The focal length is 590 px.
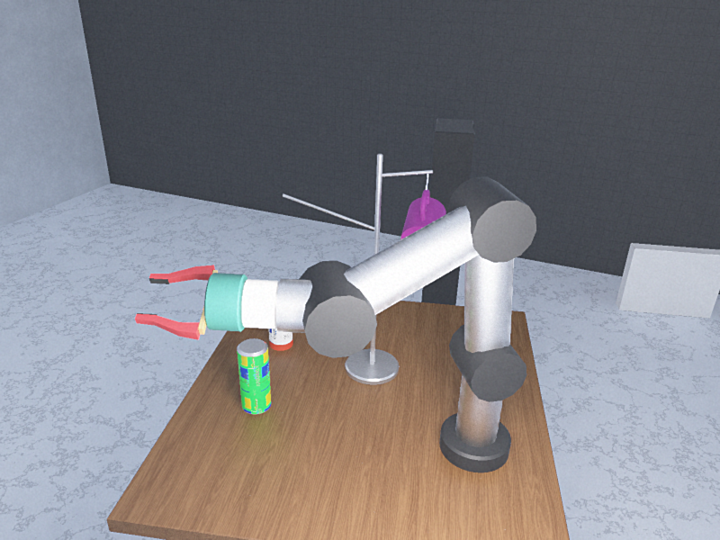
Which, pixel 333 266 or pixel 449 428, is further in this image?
pixel 449 428

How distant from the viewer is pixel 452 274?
2.148m

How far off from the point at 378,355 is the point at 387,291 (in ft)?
1.643

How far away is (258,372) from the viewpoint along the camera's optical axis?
1.029 meters

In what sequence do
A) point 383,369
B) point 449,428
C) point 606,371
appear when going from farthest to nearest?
point 606,371 > point 383,369 > point 449,428

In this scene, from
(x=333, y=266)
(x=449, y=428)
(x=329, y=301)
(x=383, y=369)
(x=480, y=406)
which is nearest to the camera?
(x=329, y=301)

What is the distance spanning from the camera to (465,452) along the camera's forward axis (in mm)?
952

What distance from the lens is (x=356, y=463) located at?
3.193ft

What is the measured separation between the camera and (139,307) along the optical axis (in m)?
2.749

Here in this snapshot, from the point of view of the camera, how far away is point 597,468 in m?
1.917

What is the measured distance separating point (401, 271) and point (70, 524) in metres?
1.469

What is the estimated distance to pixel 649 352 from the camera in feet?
8.247

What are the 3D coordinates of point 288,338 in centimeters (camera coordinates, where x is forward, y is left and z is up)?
(124.8, 15.1, -14.5)

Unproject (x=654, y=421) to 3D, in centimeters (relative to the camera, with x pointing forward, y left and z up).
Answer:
(212.4, -105.5, -54.3)

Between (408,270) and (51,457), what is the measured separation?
1677 mm

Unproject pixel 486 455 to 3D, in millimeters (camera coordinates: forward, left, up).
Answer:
(946, -202, -296)

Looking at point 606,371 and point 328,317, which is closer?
point 328,317

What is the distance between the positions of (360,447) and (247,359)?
0.243 meters

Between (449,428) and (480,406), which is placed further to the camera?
(449,428)

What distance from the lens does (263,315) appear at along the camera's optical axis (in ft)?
2.399

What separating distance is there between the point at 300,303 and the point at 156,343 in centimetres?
195.0

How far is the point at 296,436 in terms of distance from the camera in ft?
3.360

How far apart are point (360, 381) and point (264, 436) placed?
0.736ft
